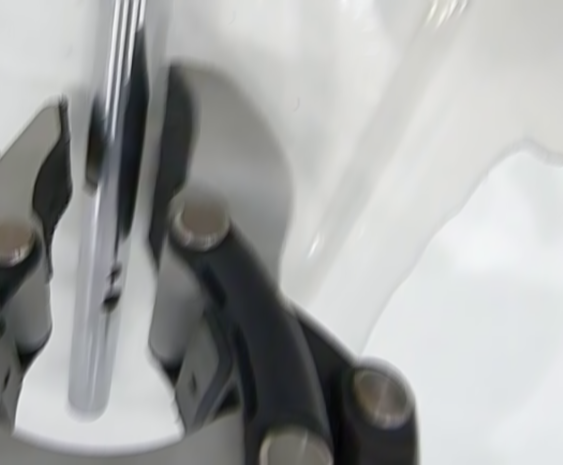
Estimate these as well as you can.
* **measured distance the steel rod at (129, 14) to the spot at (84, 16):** 0.012m
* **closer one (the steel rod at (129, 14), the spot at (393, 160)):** The steel rod at (129, 14)
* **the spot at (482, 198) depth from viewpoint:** 0.151m
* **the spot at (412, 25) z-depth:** 0.120m
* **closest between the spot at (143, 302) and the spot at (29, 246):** The spot at (29, 246)
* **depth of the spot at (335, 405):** 0.081m
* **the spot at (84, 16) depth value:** 0.106m
